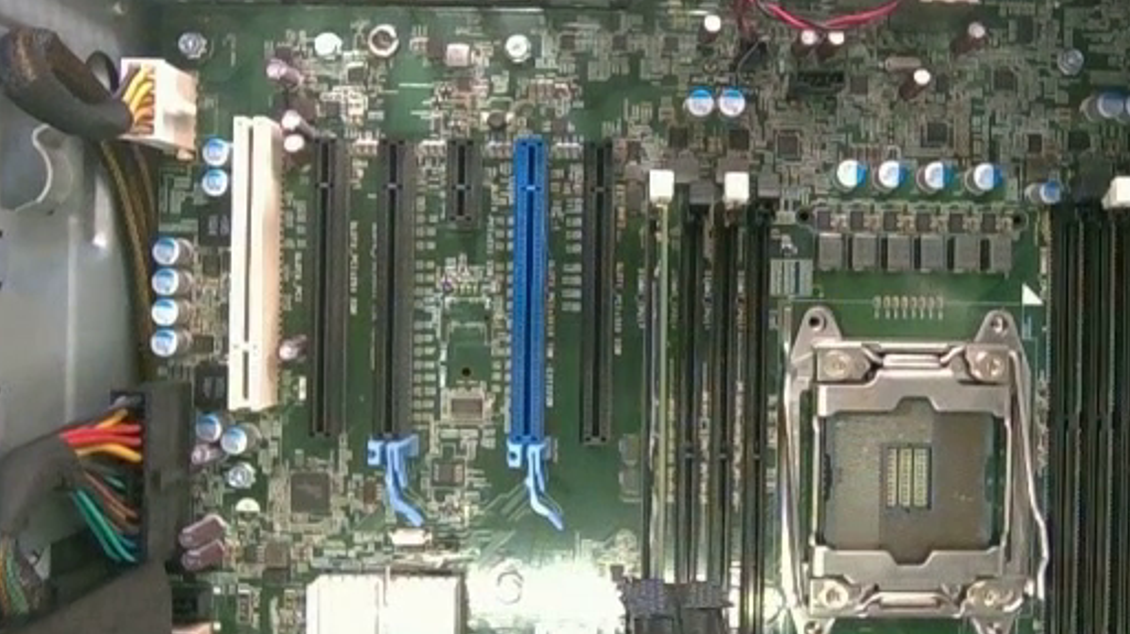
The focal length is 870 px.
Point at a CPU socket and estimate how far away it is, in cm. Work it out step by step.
Position in the image: (908, 467)
Opposite edges: (913, 342), (913, 615)
Size in pixels = 615 - 342 = 273 px
Actual size ≈ 8.3 cm
Depth = focal length × actual size / size in pixels = 870 × 8.3 / 273 = 26.5 cm
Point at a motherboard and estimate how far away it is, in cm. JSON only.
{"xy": [580, 302], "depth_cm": 26.6}
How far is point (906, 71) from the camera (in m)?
0.27
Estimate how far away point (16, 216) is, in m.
0.22
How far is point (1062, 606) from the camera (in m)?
0.26
